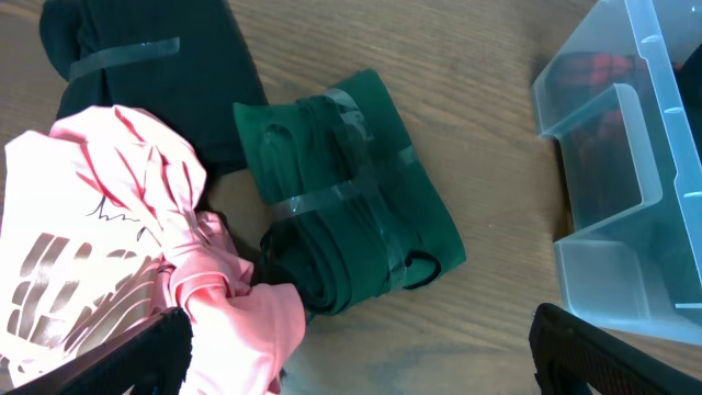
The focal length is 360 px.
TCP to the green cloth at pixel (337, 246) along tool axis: 0.12 m
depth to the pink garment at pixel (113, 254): 0.22 m
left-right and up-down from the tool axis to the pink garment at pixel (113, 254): Left by 0.15 m and down by 0.06 m
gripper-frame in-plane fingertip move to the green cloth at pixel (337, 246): Left by 0.01 m and down by 0.06 m
